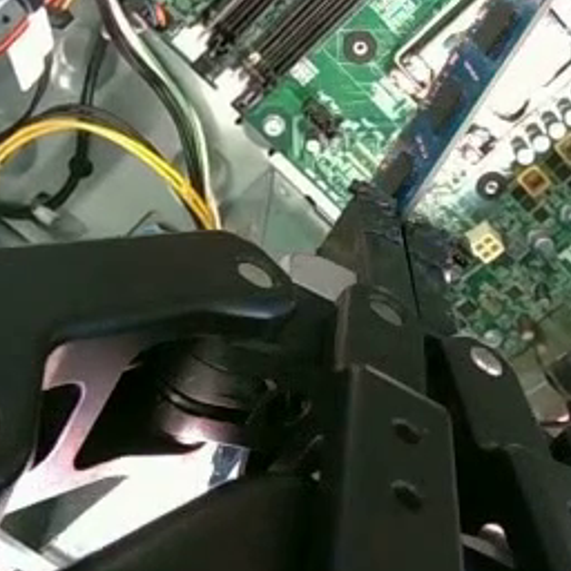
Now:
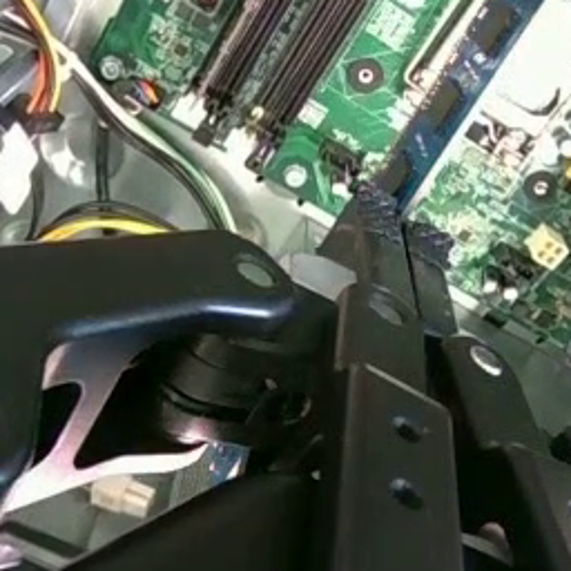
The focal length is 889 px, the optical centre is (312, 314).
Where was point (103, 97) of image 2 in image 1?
[114, 8]
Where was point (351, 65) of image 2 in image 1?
[349, 35]
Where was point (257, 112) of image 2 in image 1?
[254, 57]
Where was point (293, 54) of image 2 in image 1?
[299, 12]
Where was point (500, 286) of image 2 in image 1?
hidden
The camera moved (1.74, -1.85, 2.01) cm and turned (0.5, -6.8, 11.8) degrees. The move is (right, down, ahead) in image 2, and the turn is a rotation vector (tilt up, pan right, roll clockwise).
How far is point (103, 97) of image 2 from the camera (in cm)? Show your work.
Same point in image 1: (114, 8)
Lens distortion: small
Without the rotation = (114, 8) rotated by (-0.5, 6.8, -11.8) degrees = (166, 59)
Shift in x = 166 - 103 = 63 px
Pixels from centre = 166 - 312 = -146 px
Depth = (focal length × move right - pixels from centre × move ahead) / shift = (889 × 1.74 - (-146) × 2.01) / 63 = (1546.86 - (-293.46)) / 63 = 1840.32 / 63 = 29.2 cm
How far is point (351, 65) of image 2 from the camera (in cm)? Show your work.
Same point in image 1: (349, 35)
Lens distortion: small
Without the rotation = (349, 35) rotated by (-0.5, 6.8, -11.8) degrees = (397, 29)
Shift in x = 397 - 351 = 46 px
Pixels from centre = 397 - 312 = 85 px
Depth = (focal length × move right - pixels from centre × move ahead) / shift = (889 × 1.74 - 85 × 2.01) / 46 = (1546.86 - 170.85) / 46 = 1376.01 / 46 = 29.9 cm
